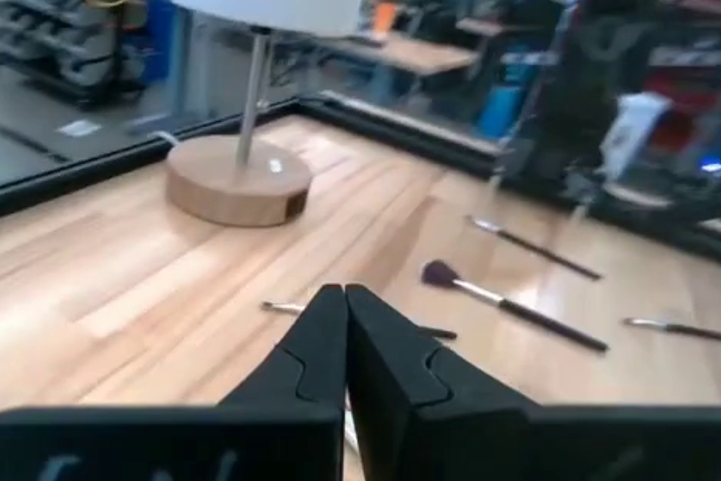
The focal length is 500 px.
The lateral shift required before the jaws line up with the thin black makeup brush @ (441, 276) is 11.0cm right.
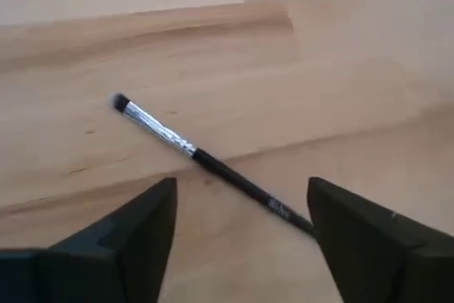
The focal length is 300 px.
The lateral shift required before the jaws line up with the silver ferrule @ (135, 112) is 5.2cm left.
